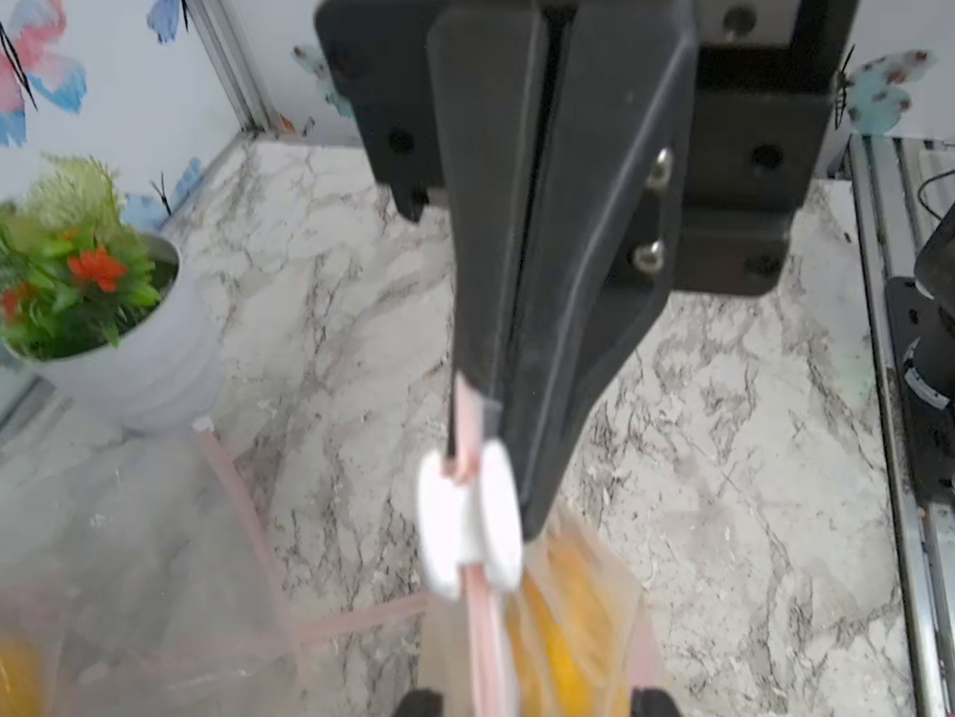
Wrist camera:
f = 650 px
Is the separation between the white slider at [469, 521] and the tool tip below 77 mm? yes
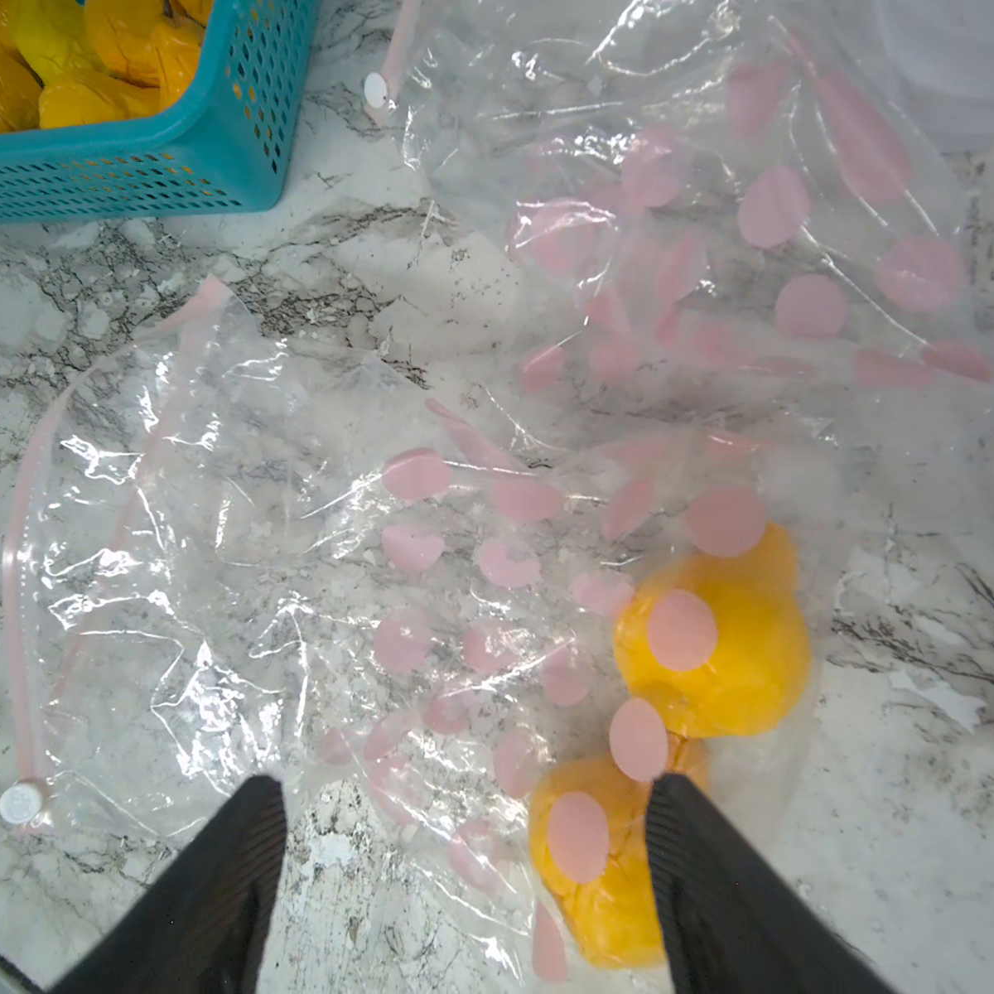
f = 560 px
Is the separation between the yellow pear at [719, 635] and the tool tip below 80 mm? no
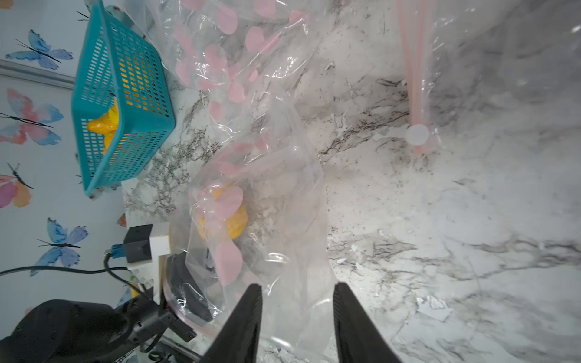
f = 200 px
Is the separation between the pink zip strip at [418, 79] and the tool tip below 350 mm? yes
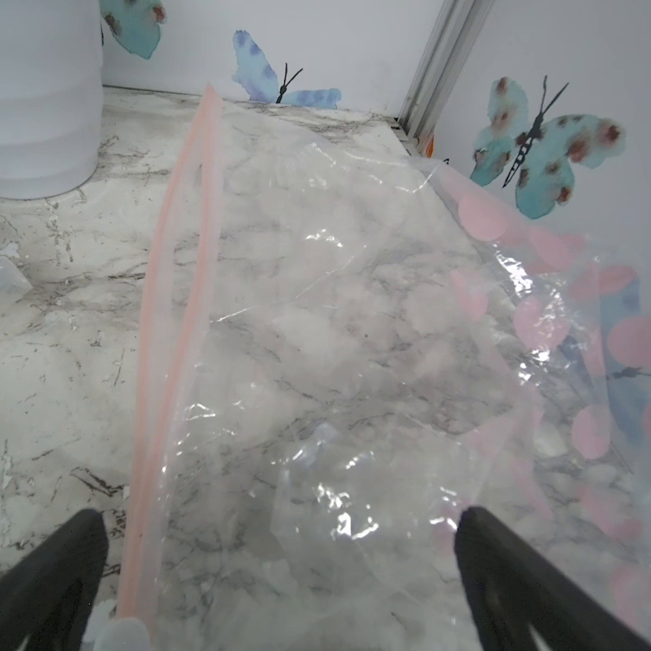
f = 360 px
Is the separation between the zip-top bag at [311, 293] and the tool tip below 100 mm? no
